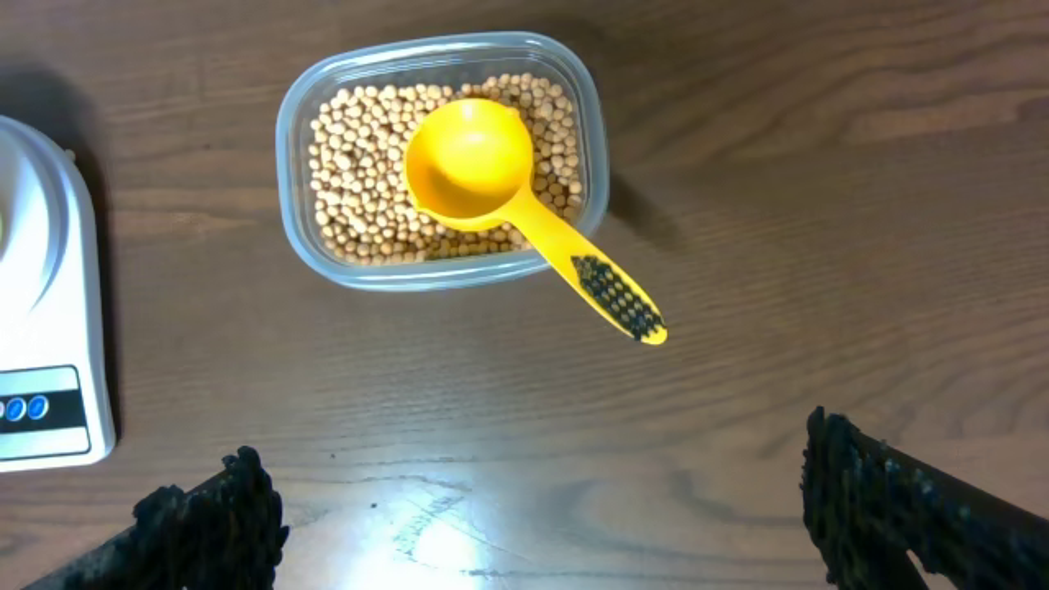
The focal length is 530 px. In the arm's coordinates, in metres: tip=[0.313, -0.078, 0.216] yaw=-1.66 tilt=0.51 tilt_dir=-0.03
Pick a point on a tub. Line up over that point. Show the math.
Tub: at (294, 148)
Spot straight below the gripper: (533, 382)
Gap right in the picture ≈ -0.119 m
Gap up in the picture ≈ 0.120 m
Picture right, in the arm's axes = (cos(yaw), sin(yaw)) = (cos(-1.66), sin(-1.66)) = (-0.089, -0.996)
Picture up, in the arm's axes = (-sin(yaw), cos(yaw)) = (0.996, -0.089)
Move = gap right × picture right + gap up × picture up = -0.119 × (-0.089, -0.996) + 0.120 × (0.996, -0.089) = (0.130, 0.108) m
Target = tip + move = (0.313, -0.078) + (0.130, 0.108) = (0.443, 0.030) m
Distance to move = √(0.130² + 0.108²) = 0.169 m
Lined up to begin with (within 0.02 m)? 0.169 ≥ 0.02, so no
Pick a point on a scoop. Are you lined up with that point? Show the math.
Scoop: at (471, 159)
Spot straight below the gripper: (533, 382)
Gap right in the picture ≈ -0.030 m
Gap up in the picture ≈ 0.116 m
Picture right, in the arm's axes = (cos(yaw), sin(yaw)) = (cos(-1.66), sin(-1.66)) = (-0.089, -0.996)
Picture up, in the arm's axes = (-sin(yaw), cos(yaw)) = (0.996, -0.089)
Move = gap right × picture right + gap up × picture up = -0.030 × (-0.089, -0.996) + 0.116 × (0.996, -0.089) = (0.118, 0.020) m
Target = tip + move = (0.313, -0.078) + (0.118, 0.020) = (0.431, -0.058) m
Distance to move = √(0.118² + 0.020²) = 0.120 m
Lined up (within 0.02 m)? 0.120 ≥ 0.02, so no
